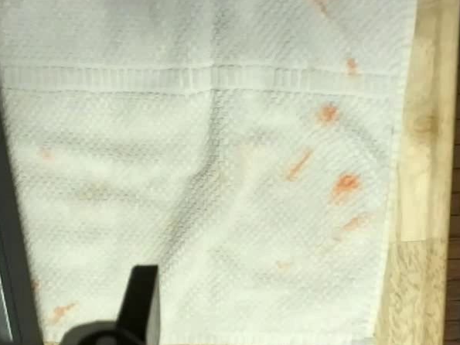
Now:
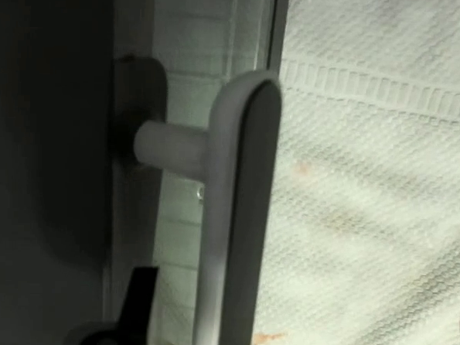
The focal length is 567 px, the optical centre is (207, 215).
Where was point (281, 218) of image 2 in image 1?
[42, 200]
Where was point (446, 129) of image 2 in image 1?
[145, 100]
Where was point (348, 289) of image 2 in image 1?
[115, 250]
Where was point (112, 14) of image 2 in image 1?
out of view
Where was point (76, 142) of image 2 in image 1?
out of view
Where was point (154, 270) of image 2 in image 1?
on the gripper
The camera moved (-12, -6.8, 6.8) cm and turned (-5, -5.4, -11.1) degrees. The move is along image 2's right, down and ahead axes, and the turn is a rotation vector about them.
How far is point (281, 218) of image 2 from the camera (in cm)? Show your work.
Same point in image 1: (42, 200)
Lens distortion: small
With the camera's turn undone = (42, 200) rotated by (5, 5.4, 11.1) degrees = (108, 125)
Shift in x = 108 − 281 = -173 px
Pixels from centre = 108 − 207 = -99 px
Depth = (focal length × move right − pixels from centre × move ahead) ÷ shift = (567 × (-12) − (-99) × 6.8) ÷ (-173) = (-6804 − (-673.2)) ÷ (-173) = -6130.8 ÷ (-173) = 35.4 cm
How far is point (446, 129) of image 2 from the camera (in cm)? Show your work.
Same point in image 1: (145, 100)
Lens distortion: small
With the camera's turn undone = (145, 100) rotated by (5, 5.4, 11.1) degrees = (226, 43)
Shift in x = 226 − 446 = -220 px
Pixels from centre = 226 − 207 = 19 px
Depth = (focal length × move right − pixels from centre × move ahead) ÷ shift = (567 × (-12) − 19 × 6.8) ÷ (-220) = (-6804 − 129.2) ÷ (-220) = -6933.2 ÷ (-220) = 31.5 cm
